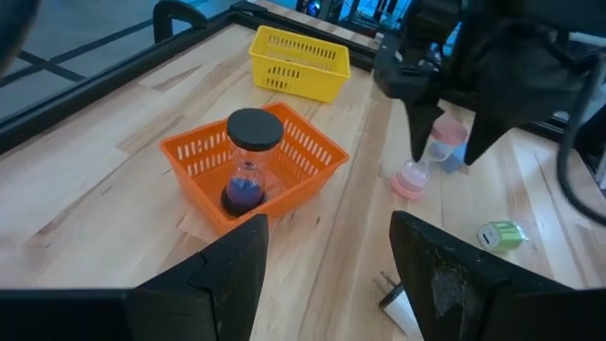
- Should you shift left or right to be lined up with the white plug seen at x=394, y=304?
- right
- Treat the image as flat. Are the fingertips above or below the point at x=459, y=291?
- above
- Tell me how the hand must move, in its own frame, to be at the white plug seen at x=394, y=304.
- right 6.4 cm; down 13.3 cm; forward 10.5 cm
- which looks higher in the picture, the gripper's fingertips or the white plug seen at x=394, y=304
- the gripper's fingertips
